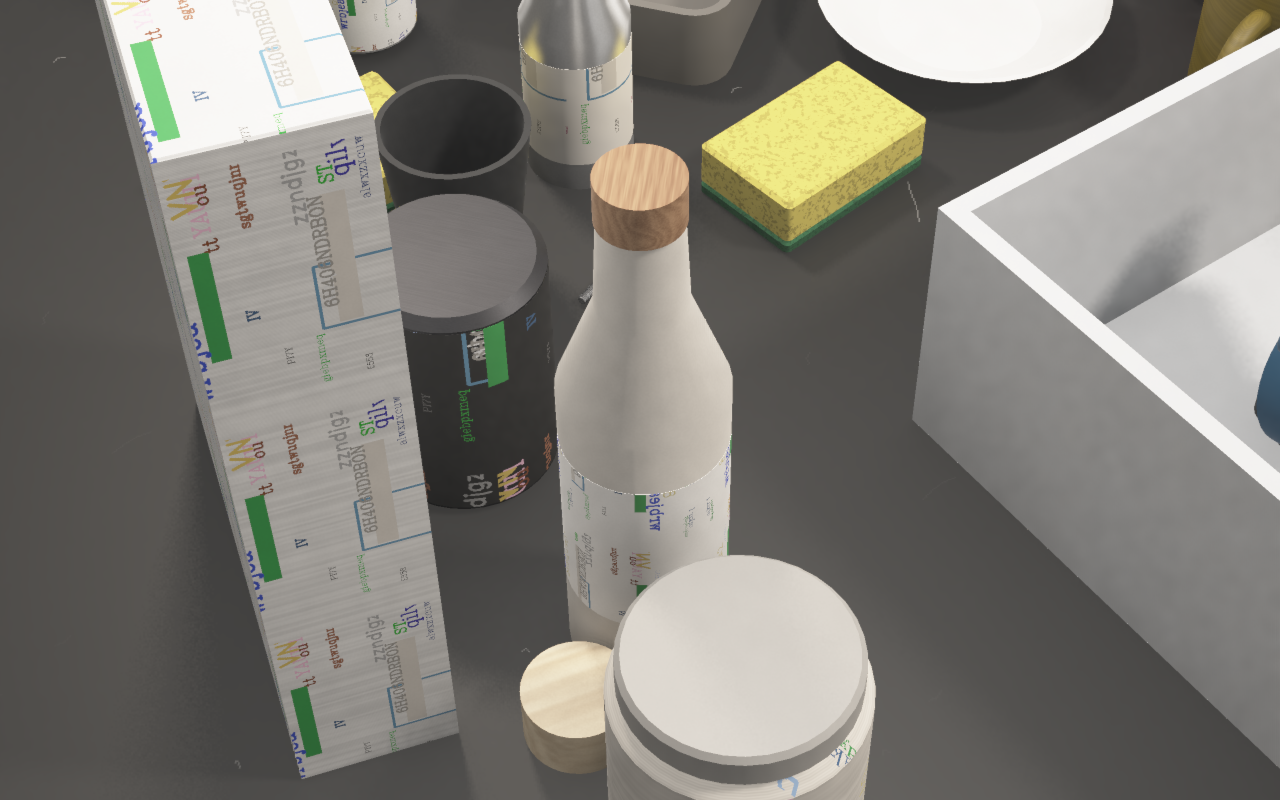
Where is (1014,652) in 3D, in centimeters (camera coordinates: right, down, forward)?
(14.2, 9.6, 81.5)

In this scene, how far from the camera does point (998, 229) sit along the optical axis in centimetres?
82.2

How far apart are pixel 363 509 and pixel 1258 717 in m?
0.33

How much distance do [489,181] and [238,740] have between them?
24.8 centimetres

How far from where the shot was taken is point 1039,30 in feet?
3.46

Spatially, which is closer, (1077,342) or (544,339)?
(1077,342)

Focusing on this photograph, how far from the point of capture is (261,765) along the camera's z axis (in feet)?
2.58

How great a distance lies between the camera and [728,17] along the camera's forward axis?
40.04 inches

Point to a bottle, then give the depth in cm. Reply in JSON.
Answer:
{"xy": [640, 401], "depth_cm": 69.4}

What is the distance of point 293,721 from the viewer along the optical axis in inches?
29.67

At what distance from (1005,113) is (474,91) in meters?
0.26

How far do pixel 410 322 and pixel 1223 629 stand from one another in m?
0.31

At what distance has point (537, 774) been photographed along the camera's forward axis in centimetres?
78.2

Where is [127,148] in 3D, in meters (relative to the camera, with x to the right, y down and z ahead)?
(-0.241, -0.118, 1.011)

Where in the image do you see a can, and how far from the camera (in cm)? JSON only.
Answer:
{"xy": [476, 346], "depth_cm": 79.1}

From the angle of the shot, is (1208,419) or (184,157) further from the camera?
(1208,419)

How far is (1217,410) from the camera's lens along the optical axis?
0.89 m

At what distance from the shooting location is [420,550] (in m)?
0.71
